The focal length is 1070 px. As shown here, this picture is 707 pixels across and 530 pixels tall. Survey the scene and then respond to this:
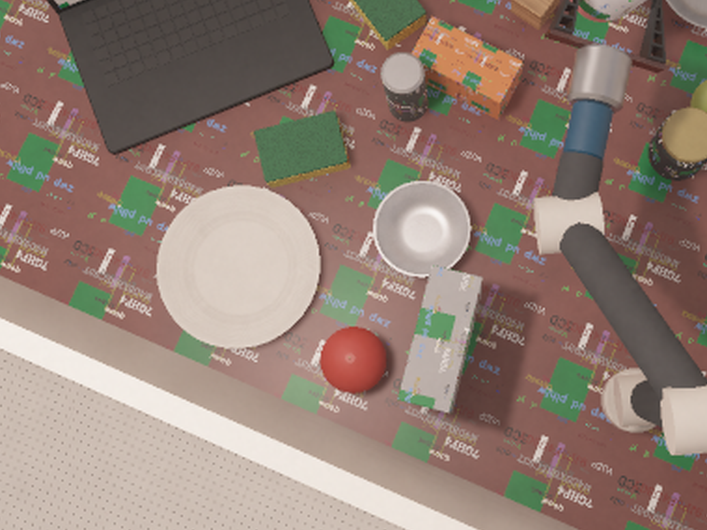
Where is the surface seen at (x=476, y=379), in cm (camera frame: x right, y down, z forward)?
(15.7, 14.6, 135.7)

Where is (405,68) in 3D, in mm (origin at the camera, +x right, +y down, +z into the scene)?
(64, -239, 1286)

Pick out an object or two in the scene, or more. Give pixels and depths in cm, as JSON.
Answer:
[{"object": "bowl", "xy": [422, 228], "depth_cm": 138.8}, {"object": "plate", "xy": [237, 267], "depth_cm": 140.6}, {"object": "jar", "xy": [683, 144], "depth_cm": 126.8}]

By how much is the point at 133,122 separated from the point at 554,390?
2.157 feet

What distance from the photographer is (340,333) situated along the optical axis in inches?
52.10

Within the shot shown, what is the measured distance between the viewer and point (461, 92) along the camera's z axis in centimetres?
137.0

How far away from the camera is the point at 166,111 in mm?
1438

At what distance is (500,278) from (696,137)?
0.30 meters

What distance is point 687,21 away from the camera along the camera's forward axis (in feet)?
4.45

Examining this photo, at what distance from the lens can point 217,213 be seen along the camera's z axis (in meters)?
1.41

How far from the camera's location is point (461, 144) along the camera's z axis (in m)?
1.40

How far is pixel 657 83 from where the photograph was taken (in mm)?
1387

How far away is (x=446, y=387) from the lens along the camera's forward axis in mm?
1155
